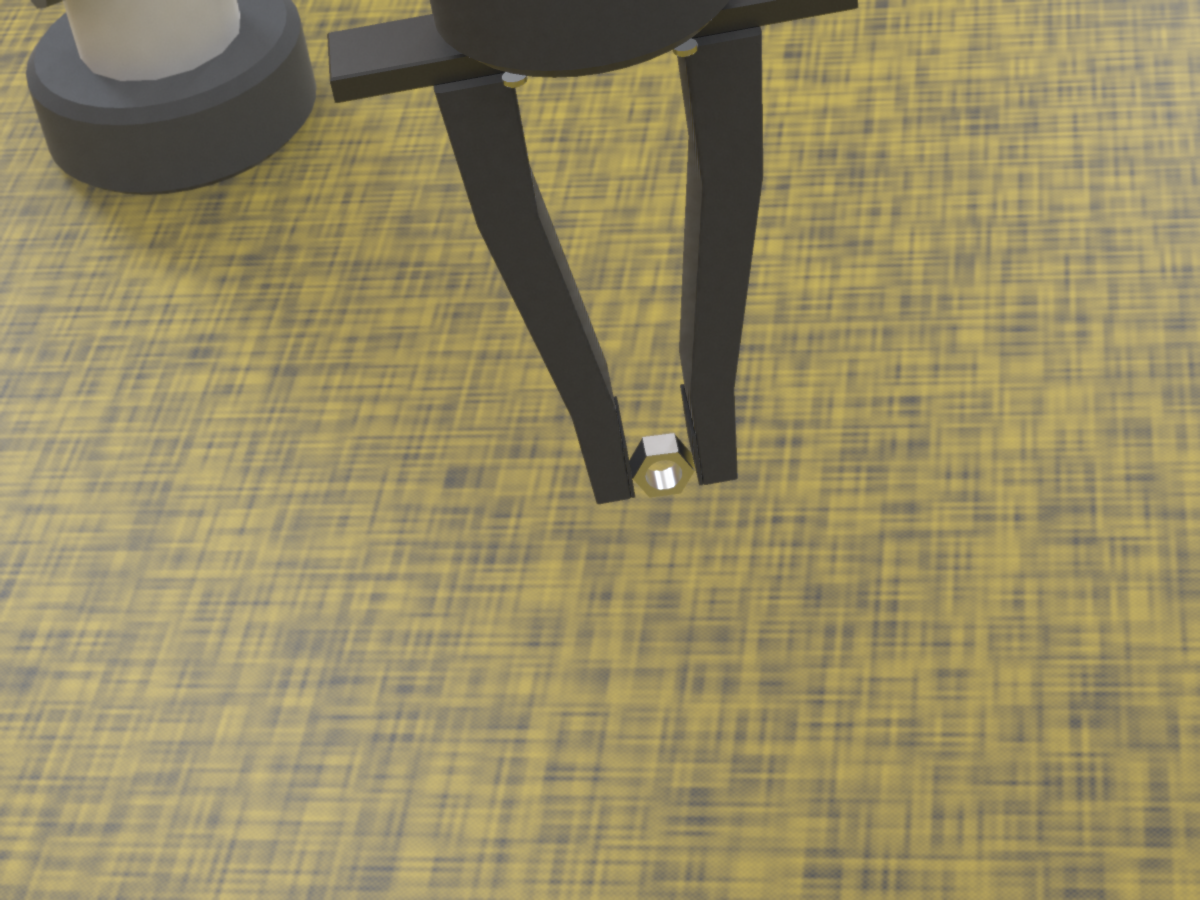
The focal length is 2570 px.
### Determine whether the nut at [659, 452] is located at a distance greater than 100 cm from the camera.
[1] Yes
[2] No
2

### Estimate the camera's range to the spot at [1037, 705].
[1] 63.9 cm
[2] 120.7 cm
1

### What's the distance to the spot at [170, 186] from the camera position?
[1] 133.8 cm
[2] 85.6 cm
2

